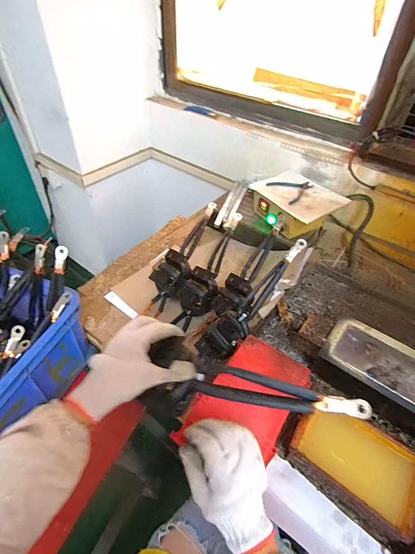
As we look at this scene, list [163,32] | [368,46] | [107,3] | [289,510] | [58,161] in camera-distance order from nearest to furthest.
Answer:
[289,510]
[368,46]
[107,3]
[163,32]
[58,161]

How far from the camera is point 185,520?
50.6 centimetres

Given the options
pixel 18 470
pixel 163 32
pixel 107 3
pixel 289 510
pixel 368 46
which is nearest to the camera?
pixel 18 470

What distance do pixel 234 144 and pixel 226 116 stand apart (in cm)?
10.6

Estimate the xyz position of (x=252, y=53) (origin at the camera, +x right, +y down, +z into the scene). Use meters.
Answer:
(0.148, -0.742, 1.003)

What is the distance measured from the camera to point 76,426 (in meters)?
0.33

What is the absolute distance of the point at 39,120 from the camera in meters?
1.20

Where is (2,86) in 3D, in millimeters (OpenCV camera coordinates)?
(-761, -705, 1115)

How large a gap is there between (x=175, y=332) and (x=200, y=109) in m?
1.01

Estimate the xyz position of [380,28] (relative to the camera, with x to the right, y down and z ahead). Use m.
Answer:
(0.443, -0.634, 0.773)

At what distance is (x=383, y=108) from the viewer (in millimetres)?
790

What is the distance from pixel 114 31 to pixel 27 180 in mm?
1104

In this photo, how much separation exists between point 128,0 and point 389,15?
0.82 m

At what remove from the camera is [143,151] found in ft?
4.46

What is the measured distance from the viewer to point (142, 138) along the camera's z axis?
1331mm

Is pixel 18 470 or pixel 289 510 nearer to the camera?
pixel 18 470

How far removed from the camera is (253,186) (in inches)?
38.08

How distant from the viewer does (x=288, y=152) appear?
1018mm

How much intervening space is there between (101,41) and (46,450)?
124.2 centimetres

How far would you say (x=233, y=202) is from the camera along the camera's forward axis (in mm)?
1049

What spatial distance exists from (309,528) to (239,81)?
4.107 feet

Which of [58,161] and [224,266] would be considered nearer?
[224,266]

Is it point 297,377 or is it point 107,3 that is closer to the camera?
point 297,377
